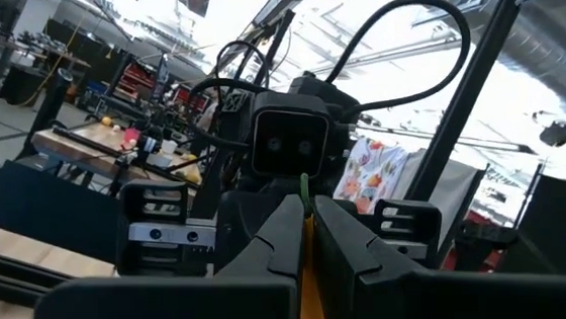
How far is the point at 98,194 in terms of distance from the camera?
1372 mm

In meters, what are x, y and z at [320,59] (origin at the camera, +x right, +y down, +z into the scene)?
(0.504, -1.337, 4.364)

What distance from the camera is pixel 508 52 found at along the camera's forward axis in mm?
2296

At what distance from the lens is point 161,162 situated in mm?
1656

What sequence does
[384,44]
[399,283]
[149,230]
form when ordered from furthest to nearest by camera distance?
[384,44], [149,230], [399,283]

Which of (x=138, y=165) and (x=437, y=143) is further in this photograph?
(x=138, y=165)

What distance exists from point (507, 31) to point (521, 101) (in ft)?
9.856

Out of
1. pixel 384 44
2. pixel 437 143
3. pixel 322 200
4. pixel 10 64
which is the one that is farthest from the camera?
pixel 10 64

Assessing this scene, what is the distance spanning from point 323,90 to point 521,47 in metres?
2.616

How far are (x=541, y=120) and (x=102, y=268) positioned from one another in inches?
151.05

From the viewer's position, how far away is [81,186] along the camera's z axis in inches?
53.15

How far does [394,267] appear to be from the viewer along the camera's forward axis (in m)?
0.061

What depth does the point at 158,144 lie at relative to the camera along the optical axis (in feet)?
4.640

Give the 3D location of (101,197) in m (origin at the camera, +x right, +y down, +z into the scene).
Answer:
(-0.770, 0.163, 1.370)

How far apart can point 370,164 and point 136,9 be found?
393.7cm

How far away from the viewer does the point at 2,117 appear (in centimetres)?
409.1

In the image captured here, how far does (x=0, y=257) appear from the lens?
19.88 inches

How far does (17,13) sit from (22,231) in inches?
189.99

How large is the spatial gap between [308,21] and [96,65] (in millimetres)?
3110

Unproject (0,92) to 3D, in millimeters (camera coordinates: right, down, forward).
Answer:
(-4119, -973, 4644)

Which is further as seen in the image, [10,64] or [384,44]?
[10,64]

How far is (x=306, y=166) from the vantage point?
207 millimetres

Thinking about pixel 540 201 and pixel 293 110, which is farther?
pixel 540 201
